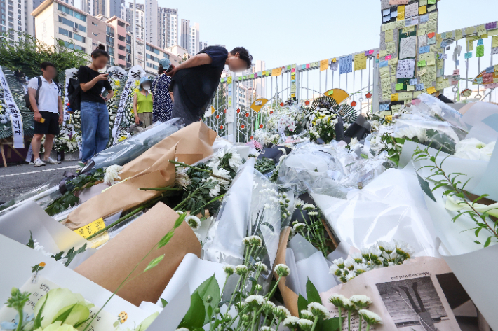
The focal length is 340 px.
At its longest, the person standing on sidewalk at [95, 104] measures roughly 1.39 meters.
In the real scene, the man in black shirt at [203, 79] and the person standing on sidewalk at [95, 104] are separated by 1.72 meters, point to point.
The camera sees the man in black shirt at [203, 79] at a depth of 3.03 meters.
In camera coordinates, the person standing on sidewalk at [95, 104] has a depth of 4.01 meters.
